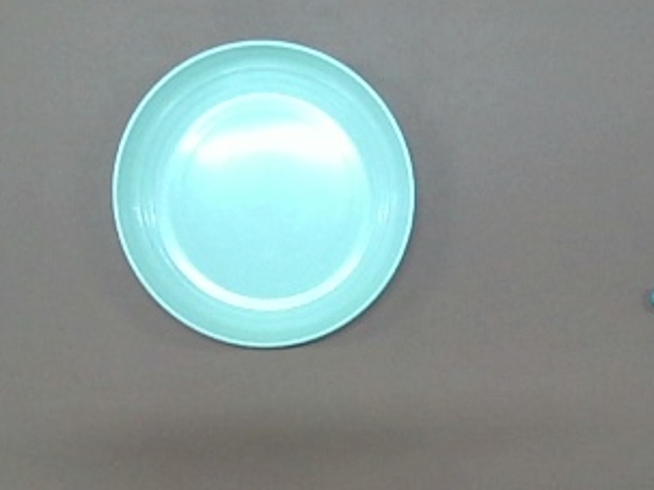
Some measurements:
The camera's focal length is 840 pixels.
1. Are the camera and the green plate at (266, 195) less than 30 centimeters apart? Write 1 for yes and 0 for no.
0
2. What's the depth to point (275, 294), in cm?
57.4 centimeters.
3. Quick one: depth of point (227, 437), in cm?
58.2 centimeters.
